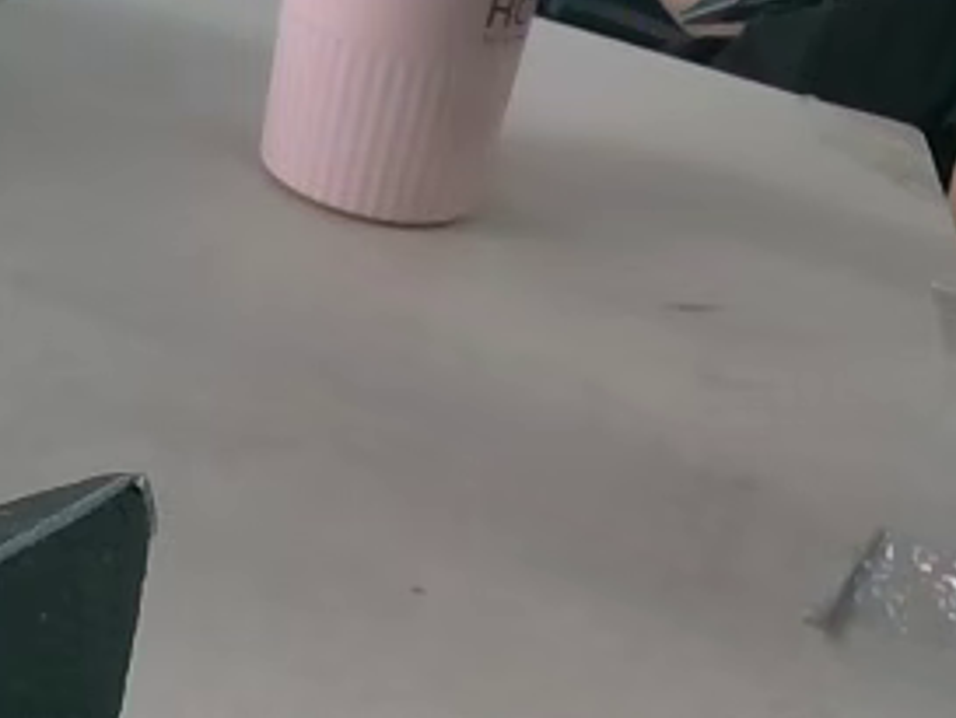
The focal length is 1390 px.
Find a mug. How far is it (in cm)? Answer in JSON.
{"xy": [397, 64], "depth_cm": 40.5}
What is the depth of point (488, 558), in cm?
30.2
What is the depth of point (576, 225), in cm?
47.8
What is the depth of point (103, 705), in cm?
9.0
